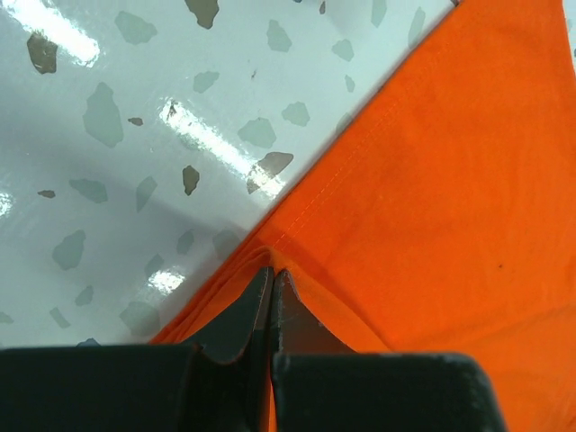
Input: Let me know the depth of the surface at x=368, y=298.
Output: 22.1 centimetres
Input: Could you work out the distance between the surface at x=368, y=298 and the surface at x=448, y=242?
Output: 7.2 centimetres
Input: What's the camera's distance to the surface at x=448, y=242?
Output: 24.1 centimetres
